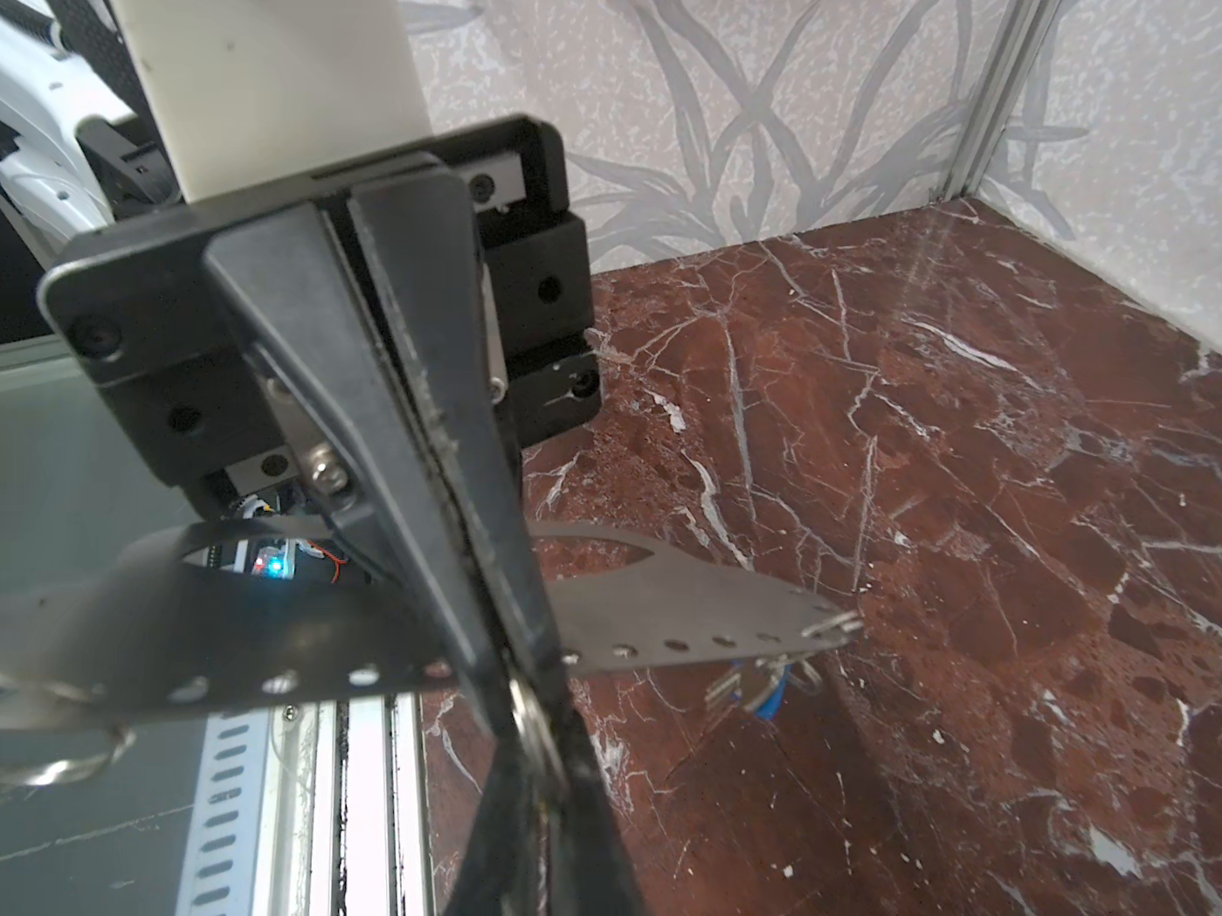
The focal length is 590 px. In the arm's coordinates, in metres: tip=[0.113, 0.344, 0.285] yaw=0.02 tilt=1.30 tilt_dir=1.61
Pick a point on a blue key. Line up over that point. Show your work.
Blue key: at (779, 693)
Where the gripper would land: (528, 734)
Error right in the picture ≈ 0.127 m
Error up in the picture ≈ 0.111 m
Picture right, in the arm's axes = (cos(yaw), sin(yaw)) = (cos(0.02), sin(0.02)) = (1.000, 0.020)
Picture up, in the arm's axes = (-sin(yaw), cos(yaw)) = (-0.020, 1.000)
Move = error right · picture right + error up · picture up = 0.127 · (1.000, 0.020) + 0.111 · (-0.020, 1.000) = (0.125, 0.114) m
Goal = tip + move = (0.113, 0.344) + (0.125, 0.114) = (0.238, 0.458) m
Length of the move = √(0.125² + 0.114²) = 0.169 m
Lined up before the move (within 0.02 m)? 0.169 ≥ 0.02, so no
